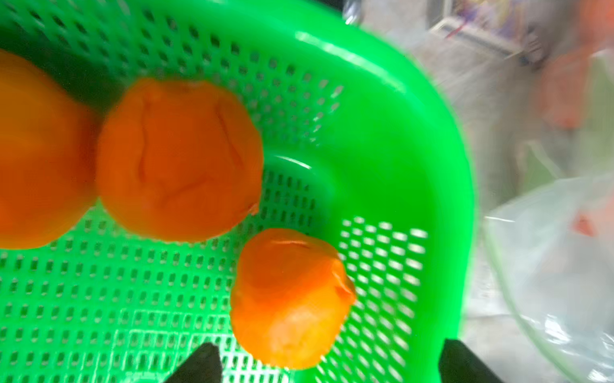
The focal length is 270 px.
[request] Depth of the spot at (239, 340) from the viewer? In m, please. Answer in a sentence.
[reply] The range from the camera to the spot at (239, 340) is 0.146 meters.
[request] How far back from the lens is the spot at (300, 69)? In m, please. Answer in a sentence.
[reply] The camera is separated from the spot at (300, 69) by 0.110 meters.
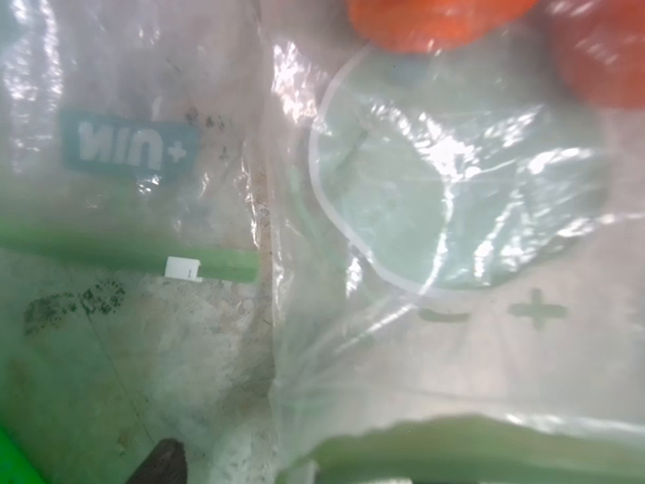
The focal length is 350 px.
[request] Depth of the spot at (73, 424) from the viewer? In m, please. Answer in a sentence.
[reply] The range from the camera to the spot at (73, 424) is 0.159 meters.
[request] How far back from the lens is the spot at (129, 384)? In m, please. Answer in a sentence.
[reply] The camera is separated from the spot at (129, 384) by 0.160 meters.
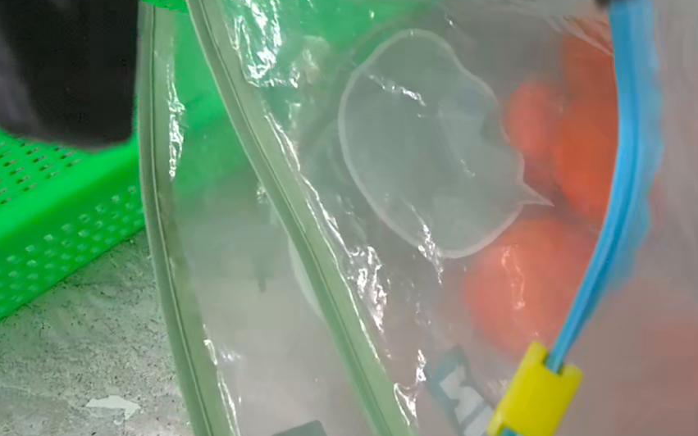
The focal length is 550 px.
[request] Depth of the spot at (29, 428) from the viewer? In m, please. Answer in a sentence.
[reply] The range from the camera to the spot at (29, 428) is 0.278 meters.
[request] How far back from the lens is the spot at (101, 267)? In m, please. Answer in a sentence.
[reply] The camera is separated from the spot at (101, 267) by 0.315 meters.
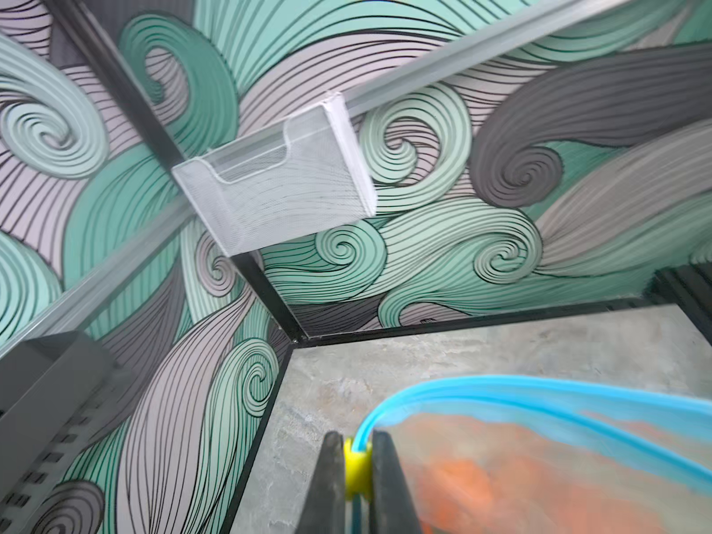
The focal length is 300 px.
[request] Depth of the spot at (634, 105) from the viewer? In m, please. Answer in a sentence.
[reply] The range from the camera to the spot at (634, 105) is 0.391 meters.
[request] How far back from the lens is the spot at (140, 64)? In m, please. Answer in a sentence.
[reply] The camera is separated from the spot at (140, 64) by 0.444 meters.
